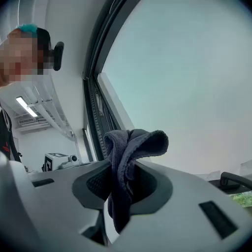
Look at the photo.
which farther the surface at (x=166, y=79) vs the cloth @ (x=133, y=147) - the surface at (x=166, y=79)
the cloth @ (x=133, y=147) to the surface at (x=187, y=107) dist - 8.0 inches
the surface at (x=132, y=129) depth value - 15.4 inches
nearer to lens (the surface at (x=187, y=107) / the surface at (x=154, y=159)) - the surface at (x=187, y=107)
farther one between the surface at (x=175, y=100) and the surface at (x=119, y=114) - the surface at (x=119, y=114)
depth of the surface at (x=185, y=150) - 8.2 inches
